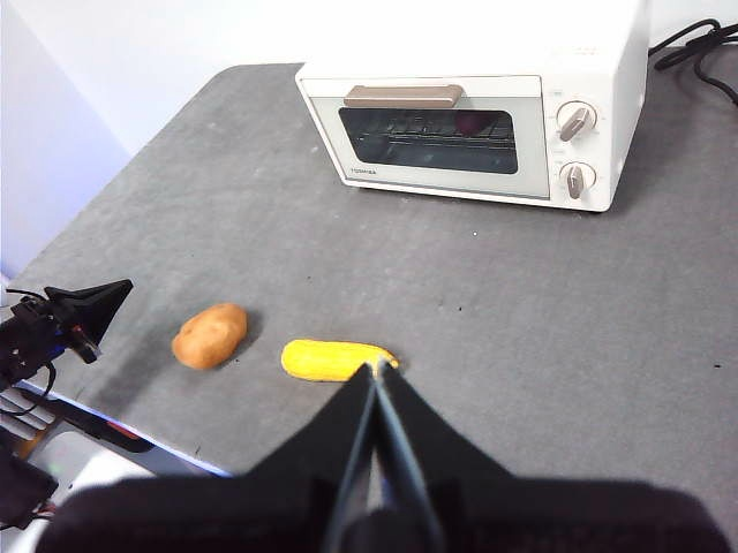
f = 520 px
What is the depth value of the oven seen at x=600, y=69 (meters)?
It's roughly 0.459m from the lens.
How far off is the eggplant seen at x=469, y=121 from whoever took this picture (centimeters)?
That's 56.7cm.
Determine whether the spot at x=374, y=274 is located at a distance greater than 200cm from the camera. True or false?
False
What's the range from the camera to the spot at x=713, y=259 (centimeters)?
That's 53.3cm.
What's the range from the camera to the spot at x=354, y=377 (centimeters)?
I'd say 11.8cm.
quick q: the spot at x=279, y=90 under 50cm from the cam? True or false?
False
